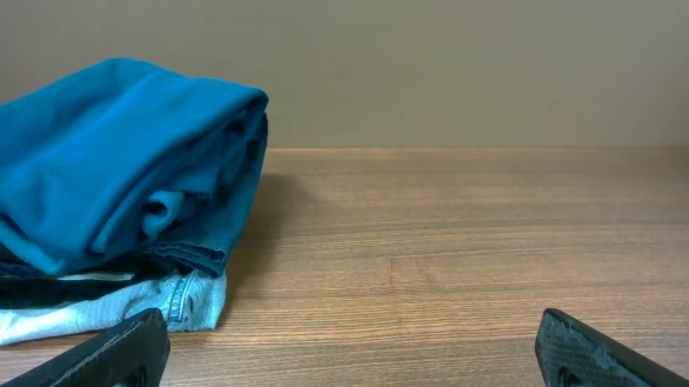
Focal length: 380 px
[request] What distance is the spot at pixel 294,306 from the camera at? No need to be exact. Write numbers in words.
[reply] Thirteen inches.
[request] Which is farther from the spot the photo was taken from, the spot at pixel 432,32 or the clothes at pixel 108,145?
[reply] The spot at pixel 432,32.
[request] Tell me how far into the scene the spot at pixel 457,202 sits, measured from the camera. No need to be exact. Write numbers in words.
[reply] Nineteen inches.
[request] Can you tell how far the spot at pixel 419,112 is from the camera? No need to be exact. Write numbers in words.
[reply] Twenty-three inches.
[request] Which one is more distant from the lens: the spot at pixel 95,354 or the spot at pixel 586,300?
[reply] The spot at pixel 586,300.
